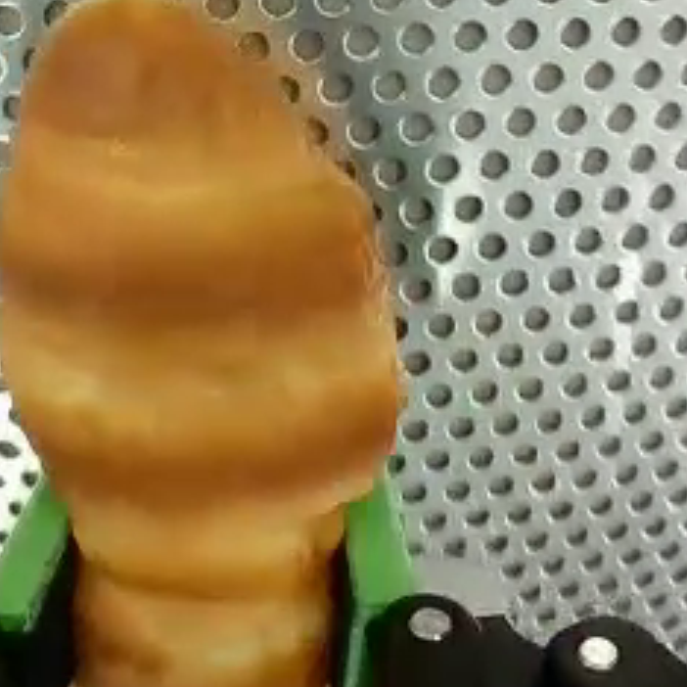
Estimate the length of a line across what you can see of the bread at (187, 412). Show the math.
Actual span ≈ 4.3 cm
Edge pixels: (29, 440), (393, 376)
Span in pixels = √((393 − 29)² + (440 − 376)²) = 370 px
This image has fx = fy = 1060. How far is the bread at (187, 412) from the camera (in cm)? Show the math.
Distance = focal length × actual span ÷ span in pixels = 1060 × 4.3 ÷ 370 = 12.3 cm
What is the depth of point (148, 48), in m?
0.114
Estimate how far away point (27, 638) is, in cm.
10.6
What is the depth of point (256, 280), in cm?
11.4
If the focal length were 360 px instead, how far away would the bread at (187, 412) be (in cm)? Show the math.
Distance = focal length × actual span ÷ span in pixels = 360 × 4.3 ÷ 370 = 4.2 cm
